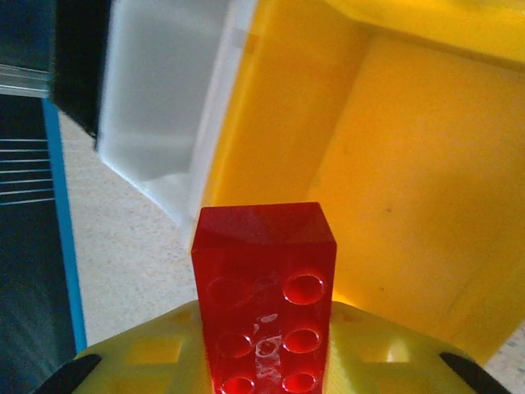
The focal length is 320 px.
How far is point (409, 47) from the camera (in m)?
0.15
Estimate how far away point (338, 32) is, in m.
0.15
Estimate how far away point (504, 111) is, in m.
0.13
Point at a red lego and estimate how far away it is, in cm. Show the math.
Location: (263, 258)
Opposite edges: (198, 298), (330, 298)
Size in the image = 330 - 198 = 132 px
Actual size ≈ 3.0 cm
Depth = focal length · actual size / size in the image = 320 · 3.0 / 132 = 7.3 cm
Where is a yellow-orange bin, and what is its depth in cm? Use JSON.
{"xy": [378, 110], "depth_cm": 16.7}
